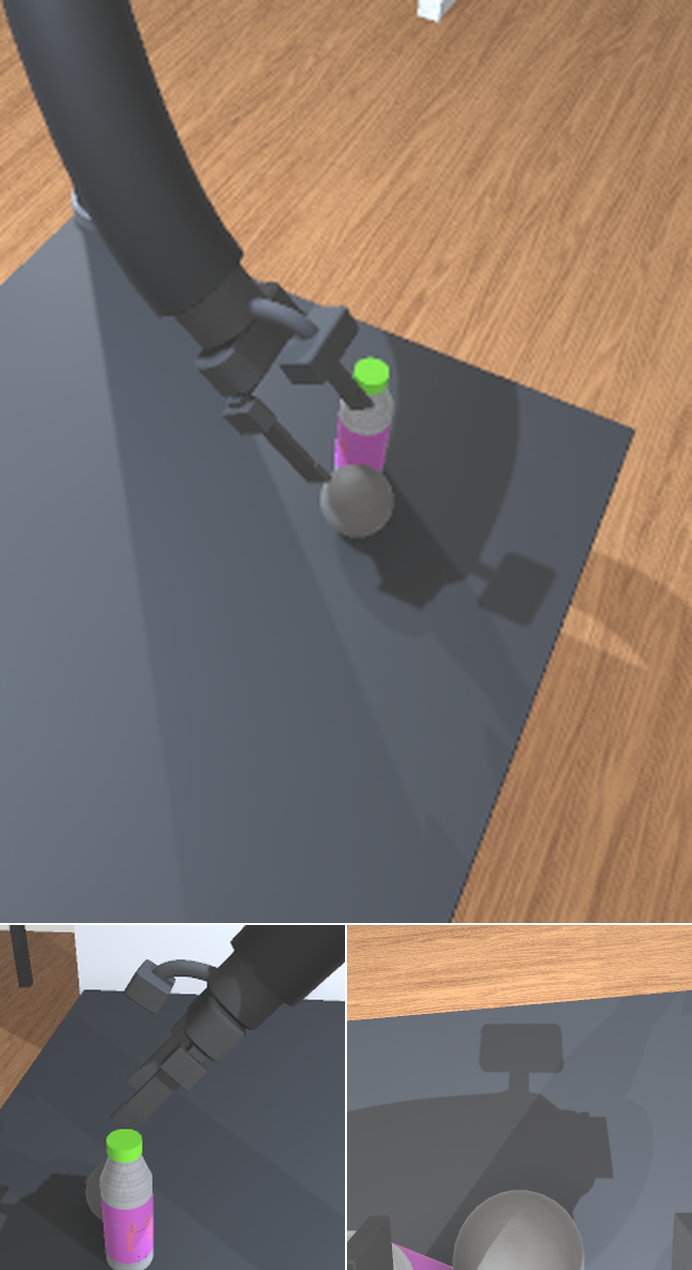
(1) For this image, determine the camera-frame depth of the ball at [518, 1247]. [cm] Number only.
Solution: 16.4
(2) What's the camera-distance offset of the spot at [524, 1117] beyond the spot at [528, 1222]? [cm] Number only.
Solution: 9.9
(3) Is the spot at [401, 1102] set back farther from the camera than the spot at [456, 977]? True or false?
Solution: false
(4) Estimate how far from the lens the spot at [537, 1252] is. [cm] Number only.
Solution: 16.3
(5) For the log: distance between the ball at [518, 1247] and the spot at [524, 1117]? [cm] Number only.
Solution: 11.8
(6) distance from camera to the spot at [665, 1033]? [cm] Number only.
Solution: 29.0
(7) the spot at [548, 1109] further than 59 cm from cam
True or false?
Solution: false
